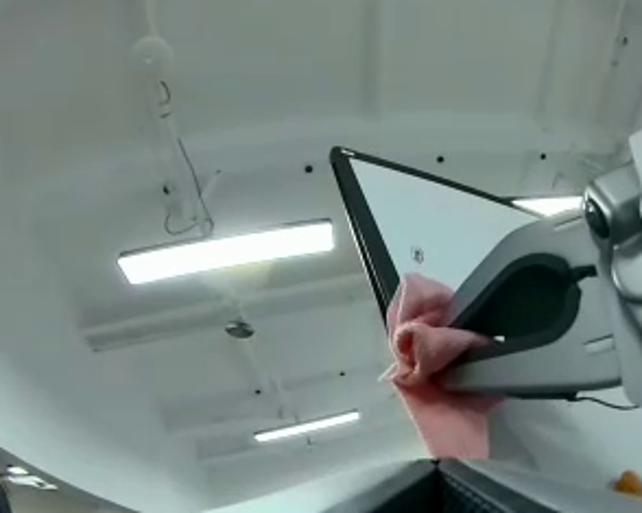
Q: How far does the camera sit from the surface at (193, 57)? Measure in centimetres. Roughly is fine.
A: Estimated at 199 centimetres.
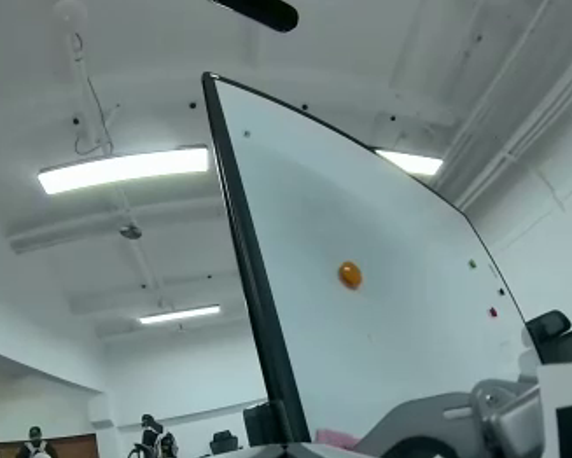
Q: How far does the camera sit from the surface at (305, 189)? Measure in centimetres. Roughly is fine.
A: Estimated at 38 centimetres.
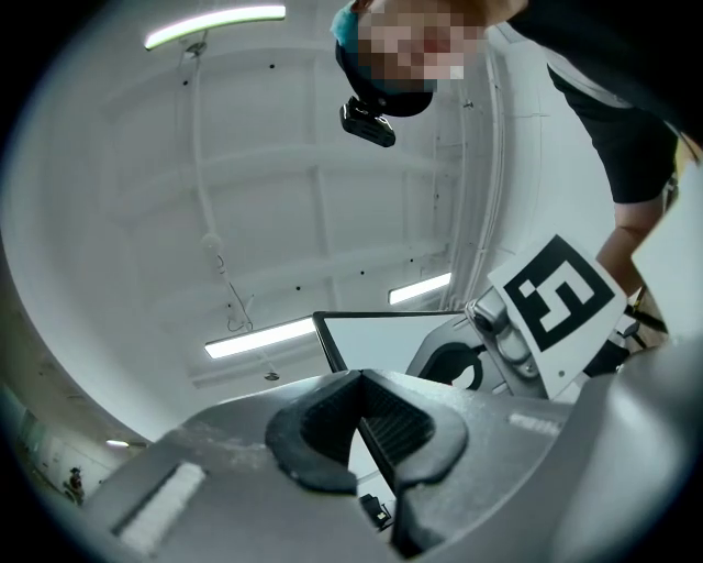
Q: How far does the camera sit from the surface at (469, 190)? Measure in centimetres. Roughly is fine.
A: Estimated at 243 centimetres.
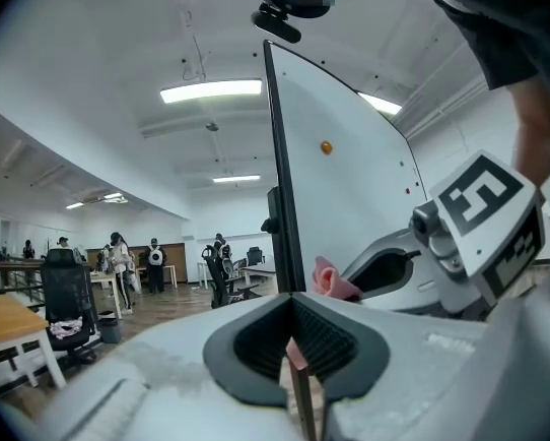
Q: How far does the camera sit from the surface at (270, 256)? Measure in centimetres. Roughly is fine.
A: Estimated at 456 centimetres.
